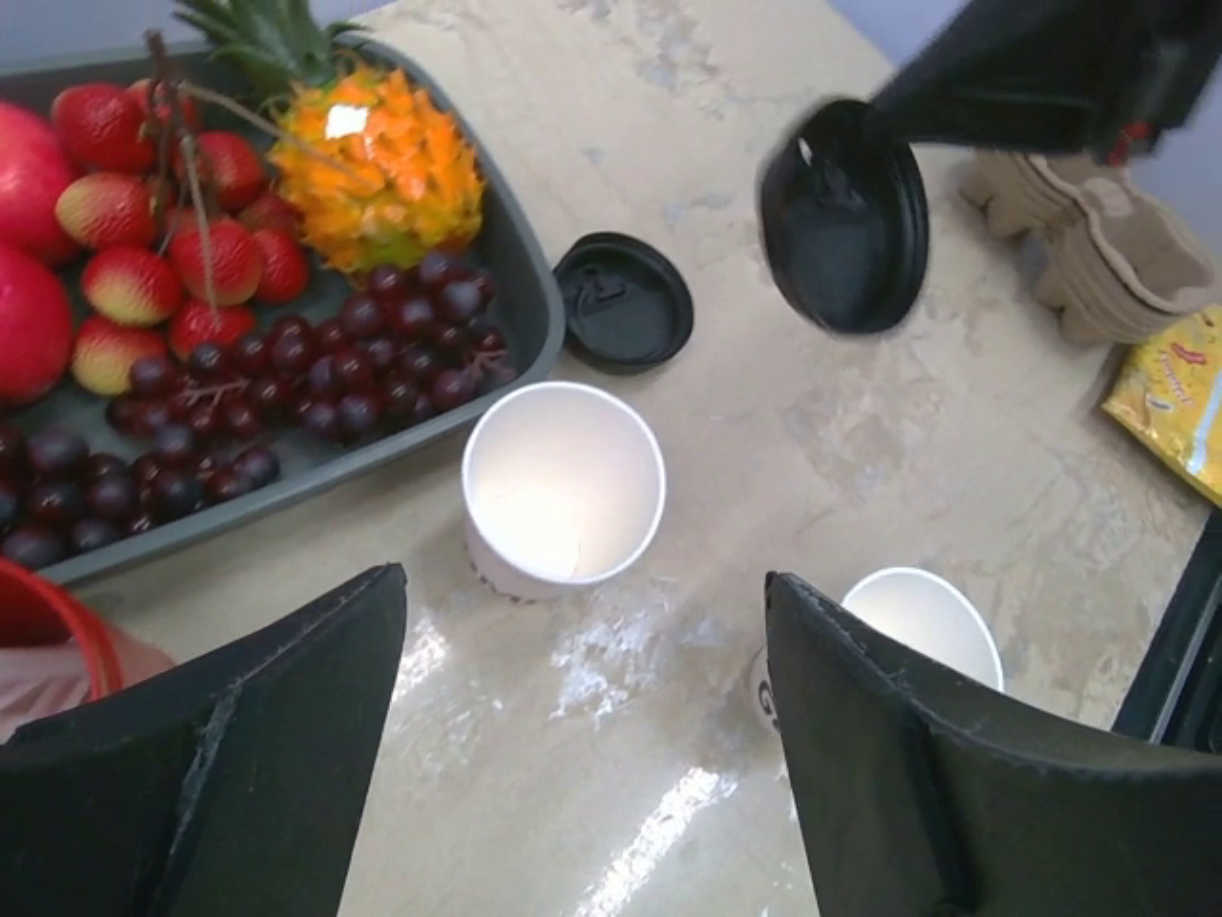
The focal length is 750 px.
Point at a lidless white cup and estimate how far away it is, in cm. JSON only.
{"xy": [562, 463], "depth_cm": 38.0}
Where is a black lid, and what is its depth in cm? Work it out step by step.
Position in the image: (842, 191)
Edge pixels: (843, 100), (843, 333)
Size in pixels = 333 - 100 = 233 px
True size: about 8.9 cm
Depth = focal length * true size / size in pixels = 750 * 8.9 / 233 = 28.6 cm
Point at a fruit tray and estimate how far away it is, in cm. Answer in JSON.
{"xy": [527, 310], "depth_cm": 42.0}
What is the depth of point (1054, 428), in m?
0.568
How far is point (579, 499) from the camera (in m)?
0.400
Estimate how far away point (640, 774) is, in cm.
38.2
